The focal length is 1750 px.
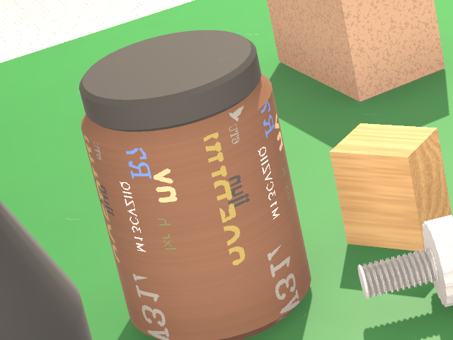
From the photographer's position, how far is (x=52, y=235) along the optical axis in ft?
3.002

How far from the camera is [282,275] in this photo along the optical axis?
772 millimetres

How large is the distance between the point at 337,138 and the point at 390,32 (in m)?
0.076

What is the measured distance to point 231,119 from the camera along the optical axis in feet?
2.416

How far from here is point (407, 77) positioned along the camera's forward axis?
1002 mm

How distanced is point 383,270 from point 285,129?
233 millimetres

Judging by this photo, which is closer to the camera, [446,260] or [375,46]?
[446,260]

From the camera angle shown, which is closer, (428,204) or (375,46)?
(428,204)

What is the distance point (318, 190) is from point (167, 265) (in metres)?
0.164

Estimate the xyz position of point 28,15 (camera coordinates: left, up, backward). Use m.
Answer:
(0.402, 0.313, -3.549)

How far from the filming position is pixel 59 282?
427 millimetres

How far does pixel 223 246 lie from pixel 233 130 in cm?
5.2

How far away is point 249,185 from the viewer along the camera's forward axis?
74.8 cm

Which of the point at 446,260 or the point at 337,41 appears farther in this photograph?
the point at 337,41

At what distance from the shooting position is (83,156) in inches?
39.46

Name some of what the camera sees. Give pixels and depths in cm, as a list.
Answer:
- block (390,184): 80.9 cm
- jar (195,186): 73.8 cm

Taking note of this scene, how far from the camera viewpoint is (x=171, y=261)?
0.755 meters

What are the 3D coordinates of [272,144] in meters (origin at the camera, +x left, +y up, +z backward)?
(-0.020, 0.011, -0.757)
